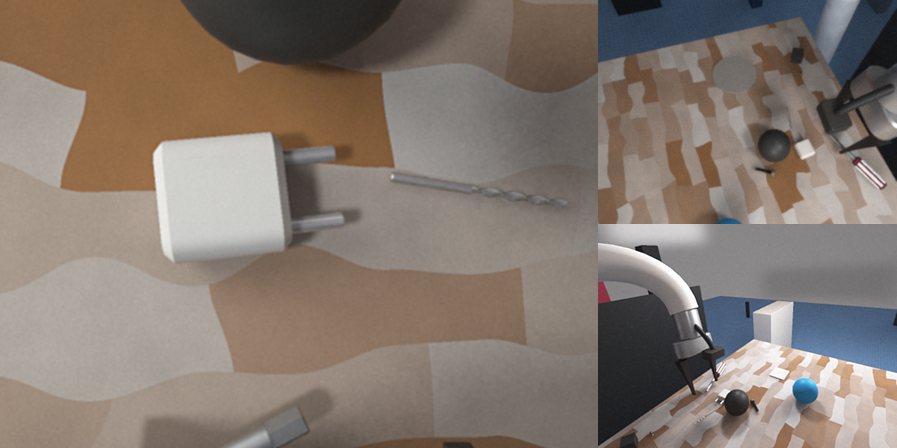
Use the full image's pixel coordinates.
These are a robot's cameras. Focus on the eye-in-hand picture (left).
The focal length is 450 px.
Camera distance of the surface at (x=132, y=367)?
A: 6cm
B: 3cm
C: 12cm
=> C: 12cm
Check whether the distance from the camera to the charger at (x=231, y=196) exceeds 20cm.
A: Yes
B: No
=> B: No
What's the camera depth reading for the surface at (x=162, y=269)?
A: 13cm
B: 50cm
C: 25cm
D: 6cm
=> A: 13cm
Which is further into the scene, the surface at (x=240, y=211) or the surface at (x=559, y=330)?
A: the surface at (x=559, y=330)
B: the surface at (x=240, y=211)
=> A: the surface at (x=559, y=330)
